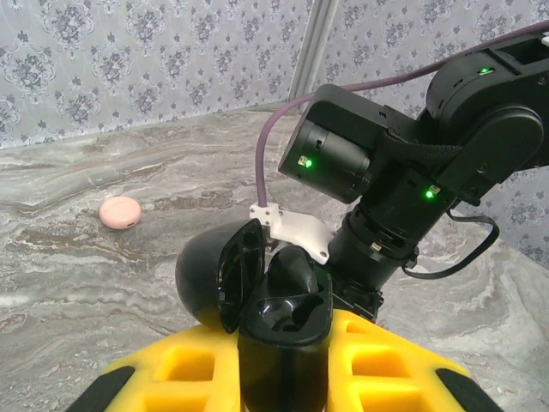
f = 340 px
- between the surface at [142, 255] and the open charging case @ [283, 352] which is further from camera
A. the open charging case @ [283, 352]
B. the surface at [142, 255]
- B
- What is the depth value of the surface at [80, 213]?
A. 42.5 cm
B. 92.1 cm
C. 135.6 cm
D. 62.6 cm
- A
- Is it the case that the surface at [337, 368] lies farther from the camera than the surface at [267, 23]?
A. No
B. Yes
- A
- Estimate the real-world distance between the surface at [234, 339] and the open charging case @ [283, 352]. (in centimetres)
- 1.2 cm
